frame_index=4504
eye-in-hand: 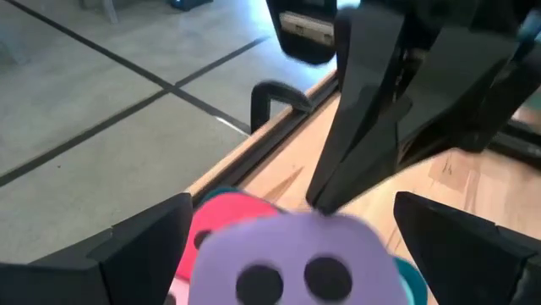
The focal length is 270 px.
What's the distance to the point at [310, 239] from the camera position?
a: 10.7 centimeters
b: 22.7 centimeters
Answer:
a
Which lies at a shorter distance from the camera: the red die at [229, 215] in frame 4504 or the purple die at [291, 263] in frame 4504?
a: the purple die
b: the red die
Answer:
a
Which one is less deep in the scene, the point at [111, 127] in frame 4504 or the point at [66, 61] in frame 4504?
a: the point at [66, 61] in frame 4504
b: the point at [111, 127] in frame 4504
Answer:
b
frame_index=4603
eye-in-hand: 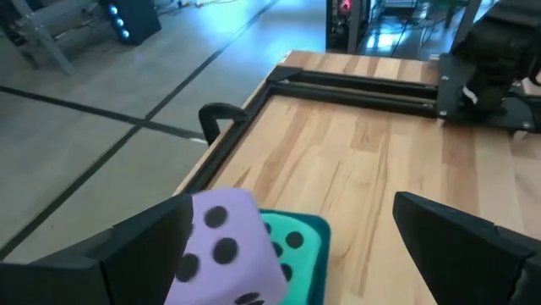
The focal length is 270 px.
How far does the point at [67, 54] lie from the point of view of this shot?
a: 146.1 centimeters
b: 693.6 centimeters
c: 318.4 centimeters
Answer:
c
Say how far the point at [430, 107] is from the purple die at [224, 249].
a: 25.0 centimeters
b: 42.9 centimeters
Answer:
b
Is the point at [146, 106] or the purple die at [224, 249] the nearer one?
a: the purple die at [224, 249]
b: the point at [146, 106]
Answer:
a
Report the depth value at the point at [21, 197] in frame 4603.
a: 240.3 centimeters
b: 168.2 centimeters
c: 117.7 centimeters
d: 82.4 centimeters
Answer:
b
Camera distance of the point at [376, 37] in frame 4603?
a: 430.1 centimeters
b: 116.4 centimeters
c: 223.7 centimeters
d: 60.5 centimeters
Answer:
c
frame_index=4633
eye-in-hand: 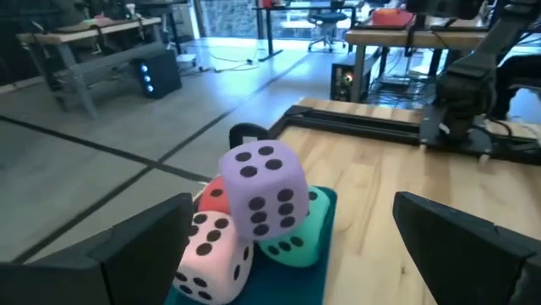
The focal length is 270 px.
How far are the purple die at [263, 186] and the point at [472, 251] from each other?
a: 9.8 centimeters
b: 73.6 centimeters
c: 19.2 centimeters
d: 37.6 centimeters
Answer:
c
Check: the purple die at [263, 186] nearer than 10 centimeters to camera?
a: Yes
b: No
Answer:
b
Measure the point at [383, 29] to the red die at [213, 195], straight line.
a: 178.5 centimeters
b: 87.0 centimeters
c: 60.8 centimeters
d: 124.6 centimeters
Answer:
a
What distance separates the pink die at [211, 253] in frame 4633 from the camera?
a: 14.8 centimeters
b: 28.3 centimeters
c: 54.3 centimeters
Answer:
b
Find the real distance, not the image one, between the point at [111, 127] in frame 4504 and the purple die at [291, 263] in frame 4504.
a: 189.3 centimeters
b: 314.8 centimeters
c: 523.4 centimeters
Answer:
a
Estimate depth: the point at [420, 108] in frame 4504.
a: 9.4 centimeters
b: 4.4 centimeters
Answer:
a
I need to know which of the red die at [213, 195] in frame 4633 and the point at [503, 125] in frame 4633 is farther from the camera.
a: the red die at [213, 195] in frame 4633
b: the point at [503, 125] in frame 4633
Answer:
b
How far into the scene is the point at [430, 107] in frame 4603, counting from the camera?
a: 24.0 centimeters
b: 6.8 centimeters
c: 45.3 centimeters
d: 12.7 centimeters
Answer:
c
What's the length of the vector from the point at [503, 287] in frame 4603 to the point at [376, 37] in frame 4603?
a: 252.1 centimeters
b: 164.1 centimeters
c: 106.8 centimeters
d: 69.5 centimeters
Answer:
a
